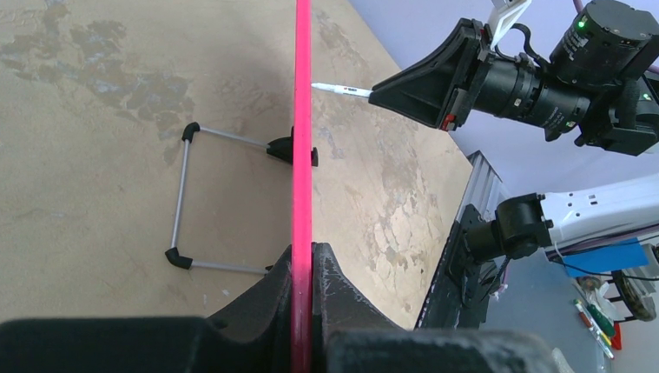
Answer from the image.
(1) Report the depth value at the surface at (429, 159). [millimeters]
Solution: 724 millimeters
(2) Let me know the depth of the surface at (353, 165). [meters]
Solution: 0.568 meters
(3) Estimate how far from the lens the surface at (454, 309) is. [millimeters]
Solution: 577 millimeters
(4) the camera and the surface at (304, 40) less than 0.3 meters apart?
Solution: yep
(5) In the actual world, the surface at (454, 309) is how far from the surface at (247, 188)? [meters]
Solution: 0.377 meters
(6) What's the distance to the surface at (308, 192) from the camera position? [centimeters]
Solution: 11.7 centimeters
